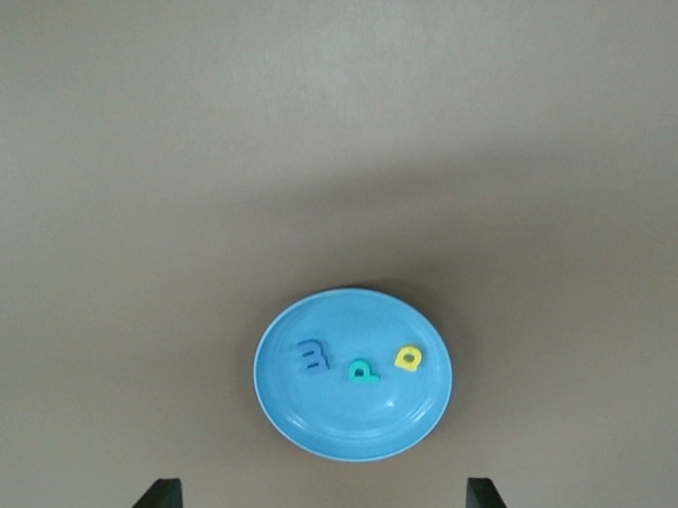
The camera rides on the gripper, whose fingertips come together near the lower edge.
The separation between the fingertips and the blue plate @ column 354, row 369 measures 33 cm.
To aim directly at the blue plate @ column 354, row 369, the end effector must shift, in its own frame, down.
